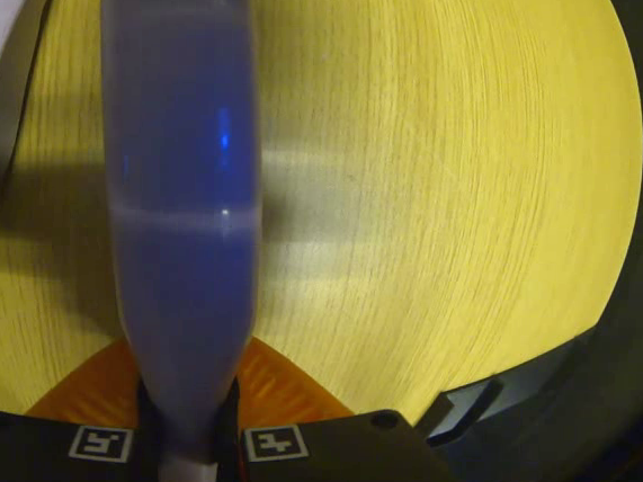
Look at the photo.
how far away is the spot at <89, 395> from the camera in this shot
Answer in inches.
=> 3.0 in
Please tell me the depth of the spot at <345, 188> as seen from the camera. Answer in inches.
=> 6.1 in
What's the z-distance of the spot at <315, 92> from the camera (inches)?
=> 5.3 in
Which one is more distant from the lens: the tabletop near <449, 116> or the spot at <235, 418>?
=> the tabletop near <449, 116>
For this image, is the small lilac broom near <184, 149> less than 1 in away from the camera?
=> no
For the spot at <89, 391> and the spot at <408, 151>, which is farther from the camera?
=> the spot at <408, 151>
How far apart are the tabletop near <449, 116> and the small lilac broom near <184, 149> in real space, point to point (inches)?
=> 5.5 in
